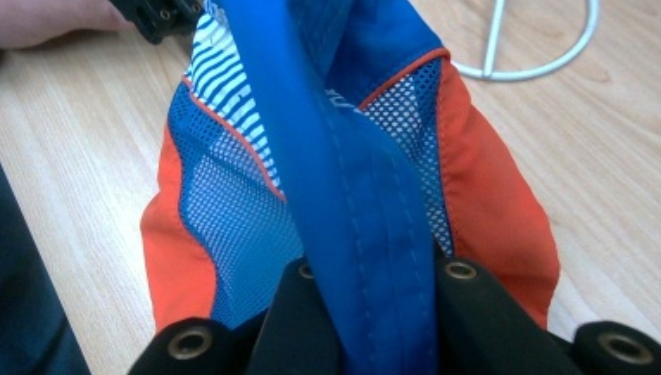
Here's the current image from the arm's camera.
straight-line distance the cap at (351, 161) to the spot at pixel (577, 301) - 20 cm.
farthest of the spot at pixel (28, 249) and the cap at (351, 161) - The spot at pixel (28, 249).
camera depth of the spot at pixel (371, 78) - 11 cm.
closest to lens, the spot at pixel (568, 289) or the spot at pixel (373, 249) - The spot at pixel (373, 249).
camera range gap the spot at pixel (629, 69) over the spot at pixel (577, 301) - 4 cm.
